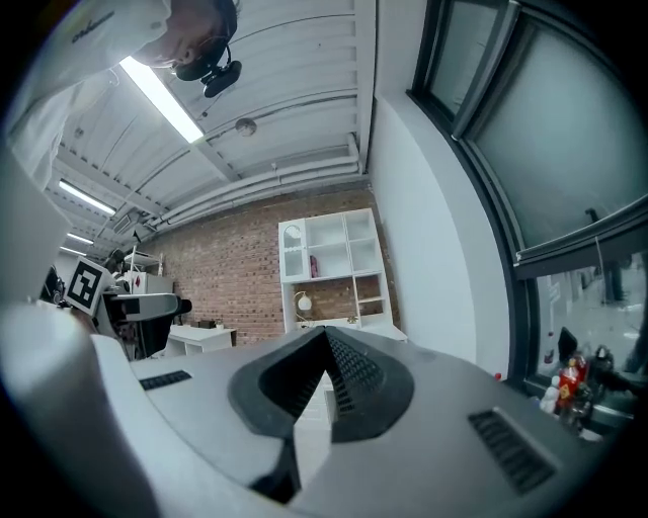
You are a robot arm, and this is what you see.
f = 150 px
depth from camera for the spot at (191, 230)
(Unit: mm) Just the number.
1890
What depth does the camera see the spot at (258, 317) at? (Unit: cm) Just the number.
146
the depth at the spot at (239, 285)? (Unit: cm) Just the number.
157
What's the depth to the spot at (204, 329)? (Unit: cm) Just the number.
144
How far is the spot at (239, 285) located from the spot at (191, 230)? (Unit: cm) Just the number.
135
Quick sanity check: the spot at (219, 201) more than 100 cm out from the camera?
Yes.
